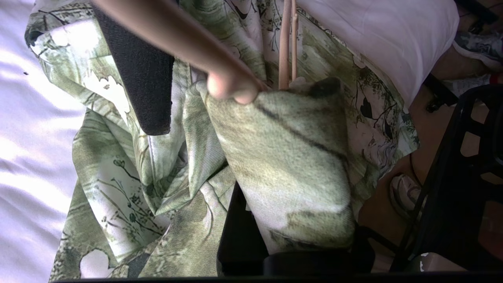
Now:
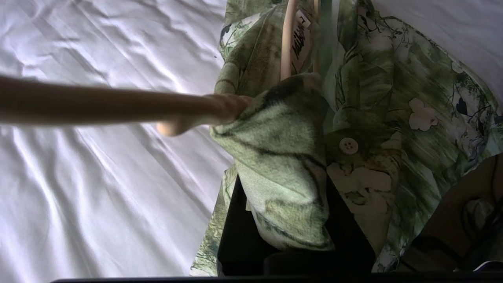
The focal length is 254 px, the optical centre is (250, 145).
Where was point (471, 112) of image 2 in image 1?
[376, 114]
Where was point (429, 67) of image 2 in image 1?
[329, 62]
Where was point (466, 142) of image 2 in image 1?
[374, 150]
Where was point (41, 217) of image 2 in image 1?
out of view
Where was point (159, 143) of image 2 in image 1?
out of view
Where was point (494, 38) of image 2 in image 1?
[394, 24]
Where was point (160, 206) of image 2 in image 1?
out of view
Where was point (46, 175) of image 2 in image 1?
out of view
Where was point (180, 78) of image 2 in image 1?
out of view
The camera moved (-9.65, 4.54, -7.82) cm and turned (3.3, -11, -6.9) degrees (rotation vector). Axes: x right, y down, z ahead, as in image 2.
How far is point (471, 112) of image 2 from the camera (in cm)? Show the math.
Match in image 1: (376, 114)
Lens distortion: small
Corrected for the turn = (376, 114) rotated by (-3.3, 11, 6.9) degrees = (446, 146)
Shift in y = 146 - 112 = 34 px
Pixels from centre = 146 - 145 = 1 px
Depth = (focal length * move down - pixels from centre * move ahead) / shift = (254 * 4.54 - 1 * (-7.82)) / 34 = (1153.16 - (-7.82)) / 34 = 1160.98 / 34 = 34.1 cm
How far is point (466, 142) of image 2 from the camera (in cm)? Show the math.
Match in image 1: (374, 150)
Lens distortion: small
Corrected for the turn = (374, 150) rotated by (-3.3, 11, 6.9) degrees = (440, 186)
Shift in y = 186 - 142 = 44 px
Pixels from centre = 186 - 145 = 41 px
Depth = (focal length * move down - pixels from centre * move ahead) / shift = (254 * 4.54 - 41 * (-7.82)) / 44 = (1153.16 - (-320.62)) / 44 = 1473.78 / 44 = 33.5 cm
